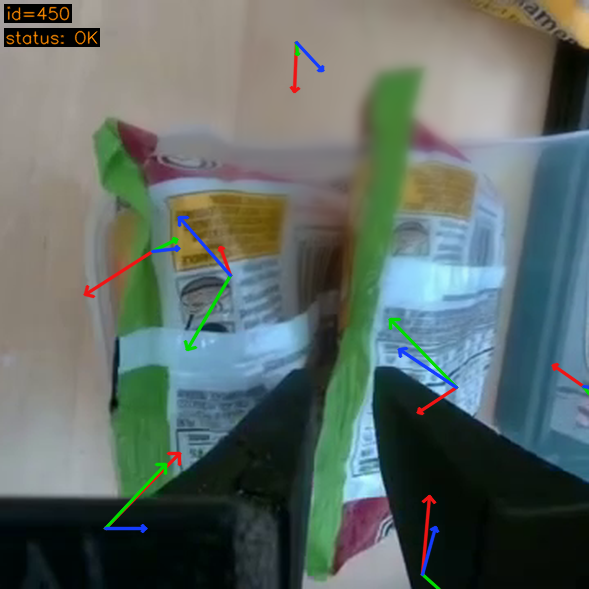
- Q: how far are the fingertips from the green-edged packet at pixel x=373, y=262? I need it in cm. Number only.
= 2.9
